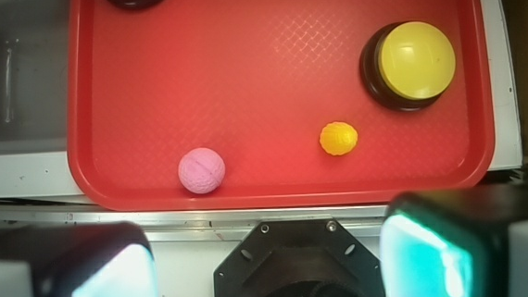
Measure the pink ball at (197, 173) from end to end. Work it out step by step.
Actual size ≈ 4.0 cm
Endpoints: (182, 185), (219, 157)
Size in pixels = √((219 − 182)² + (185 − 157)²) = 46 px
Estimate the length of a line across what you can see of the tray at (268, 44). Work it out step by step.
Actual size ≈ 40.7 cm
Endpoints: (70, 61), (485, 49)
Size in pixels = √((485 − 70)² + (61 − 49)²) = 415 px
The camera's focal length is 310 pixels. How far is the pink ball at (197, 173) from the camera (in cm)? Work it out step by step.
Depth = focal length × actual size / size in pixels = 310 × 4.0 / 46 = 27.0 cm
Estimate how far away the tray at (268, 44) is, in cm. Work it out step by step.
Depth = focal length × actual size / size in pixels = 310 × 40.7 / 415 = 30.4 cm
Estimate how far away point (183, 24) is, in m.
0.30
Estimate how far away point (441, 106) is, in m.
0.30
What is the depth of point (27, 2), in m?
0.31
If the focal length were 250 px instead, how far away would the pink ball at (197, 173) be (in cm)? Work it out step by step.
Depth = focal length × actual size / size in pixels = 250 × 4.0 / 46 = 21.7 cm
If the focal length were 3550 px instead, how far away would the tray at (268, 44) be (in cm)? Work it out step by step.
Depth = focal length × actual size / size in pixels = 3550 × 40.7 / 415 = 348.2 cm
